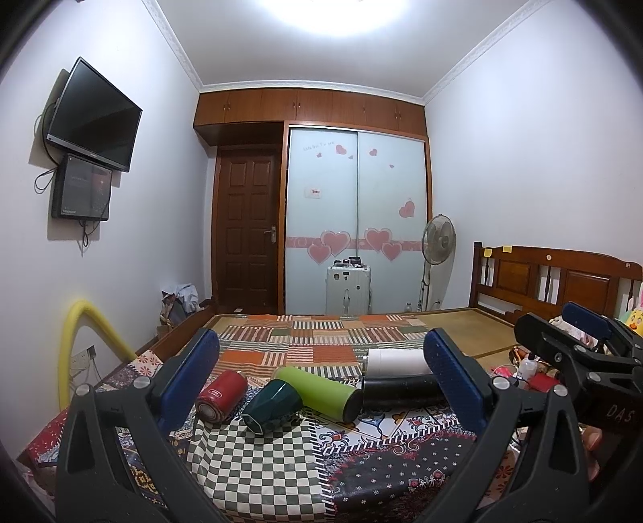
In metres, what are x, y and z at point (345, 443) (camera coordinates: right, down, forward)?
(0.035, 0.276, 0.295)

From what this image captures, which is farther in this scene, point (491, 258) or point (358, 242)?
point (358, 242)

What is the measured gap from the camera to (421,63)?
5.284 feet

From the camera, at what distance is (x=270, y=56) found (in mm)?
1650

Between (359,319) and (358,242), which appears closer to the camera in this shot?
(359,319)

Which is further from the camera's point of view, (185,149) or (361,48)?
(185,149)

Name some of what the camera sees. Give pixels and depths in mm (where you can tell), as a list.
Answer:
- lime green tumbler (320, 392): 368 mm
- red cup (222, 396): 335 mm
- patchwork bed cover (261, 455): 261 mm
- white cup (396, 361): 435 mm
- black flask (402, 391): 363 mm
- wooden headboard (559, 278)

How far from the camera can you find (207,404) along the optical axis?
31.1 cm

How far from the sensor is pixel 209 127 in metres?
2.17

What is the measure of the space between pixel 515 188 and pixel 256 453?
5.986 feet

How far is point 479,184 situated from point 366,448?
1.98 m

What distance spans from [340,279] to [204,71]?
2456 mm

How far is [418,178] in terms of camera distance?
7.801ft

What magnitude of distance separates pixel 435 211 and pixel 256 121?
204.8cm

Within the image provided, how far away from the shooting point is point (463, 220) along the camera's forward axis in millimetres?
1871

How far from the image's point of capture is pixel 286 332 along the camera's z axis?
1.25 metres

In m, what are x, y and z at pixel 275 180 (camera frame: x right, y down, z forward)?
(-0.563, -0.941, 2.847)

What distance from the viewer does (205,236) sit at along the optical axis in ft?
9.15
